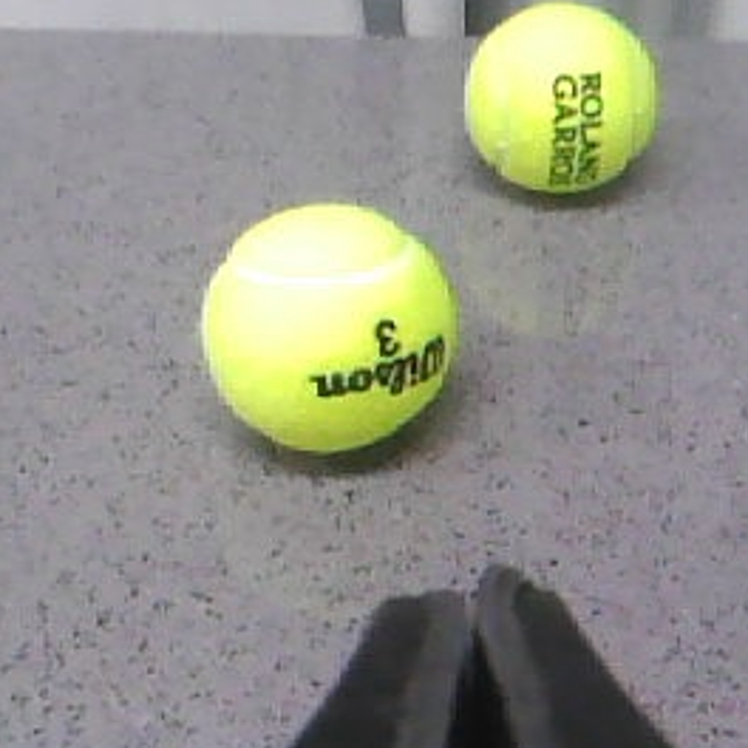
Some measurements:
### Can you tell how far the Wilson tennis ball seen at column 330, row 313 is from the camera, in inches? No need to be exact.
14

